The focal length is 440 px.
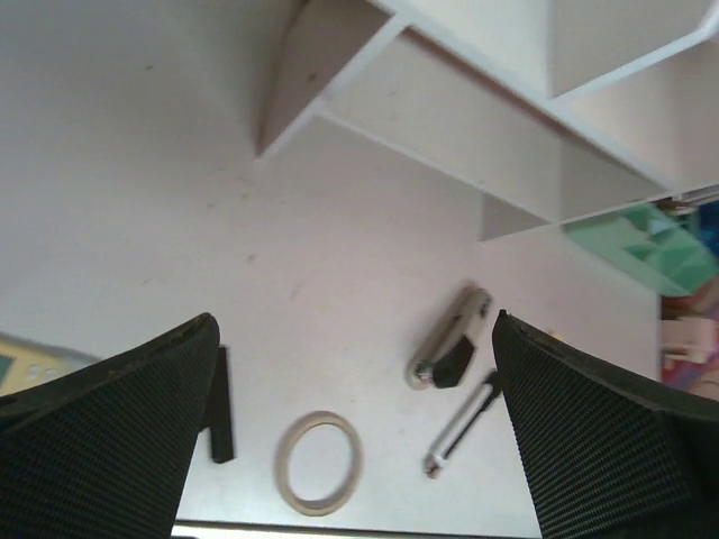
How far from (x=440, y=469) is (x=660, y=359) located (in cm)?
56.0

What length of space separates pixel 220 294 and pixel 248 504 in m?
0.193

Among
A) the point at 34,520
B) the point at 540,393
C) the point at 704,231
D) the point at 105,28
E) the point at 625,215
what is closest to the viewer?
the point at 34,520

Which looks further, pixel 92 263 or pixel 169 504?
pixel 92 263

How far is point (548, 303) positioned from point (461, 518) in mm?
328

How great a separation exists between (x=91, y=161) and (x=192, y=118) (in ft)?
0.328

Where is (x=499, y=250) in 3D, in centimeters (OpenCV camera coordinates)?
(19.8, -2.6, 62.4)

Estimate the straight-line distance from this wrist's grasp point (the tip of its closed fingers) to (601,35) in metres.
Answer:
0.272

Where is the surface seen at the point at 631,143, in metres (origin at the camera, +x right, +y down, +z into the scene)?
(0.225, -0.104, 0.361)

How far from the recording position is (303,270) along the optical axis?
0.463m

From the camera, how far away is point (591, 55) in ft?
0.949

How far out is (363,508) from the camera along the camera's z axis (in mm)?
457

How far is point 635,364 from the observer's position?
0.765 metres

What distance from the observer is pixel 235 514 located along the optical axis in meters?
0.391

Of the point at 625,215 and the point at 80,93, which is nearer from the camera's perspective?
the point at 80,93

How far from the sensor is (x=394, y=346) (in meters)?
0.508

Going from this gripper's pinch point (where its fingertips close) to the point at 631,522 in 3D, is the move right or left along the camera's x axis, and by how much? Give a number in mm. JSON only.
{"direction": "right", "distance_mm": 49}

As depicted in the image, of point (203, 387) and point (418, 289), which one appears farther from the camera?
point (418, 289)

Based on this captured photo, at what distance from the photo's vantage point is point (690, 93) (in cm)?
41.2

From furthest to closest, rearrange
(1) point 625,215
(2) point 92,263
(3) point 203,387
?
(1) point 625,215 > (2) point 92,263 > (3) point 203,387

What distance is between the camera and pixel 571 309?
2.268 ft

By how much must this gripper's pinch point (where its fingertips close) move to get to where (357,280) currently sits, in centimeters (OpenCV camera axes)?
(0.0, -0.6, 34.6)

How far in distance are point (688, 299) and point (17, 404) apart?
1.055m

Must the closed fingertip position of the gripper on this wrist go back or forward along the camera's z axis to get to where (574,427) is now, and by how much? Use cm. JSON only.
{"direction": "back", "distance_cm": 5.7}

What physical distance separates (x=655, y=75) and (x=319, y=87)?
0.316 m

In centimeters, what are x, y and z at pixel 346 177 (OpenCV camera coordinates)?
(-1.5, -10.5, 50.7)

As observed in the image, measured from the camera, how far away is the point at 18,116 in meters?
0.352
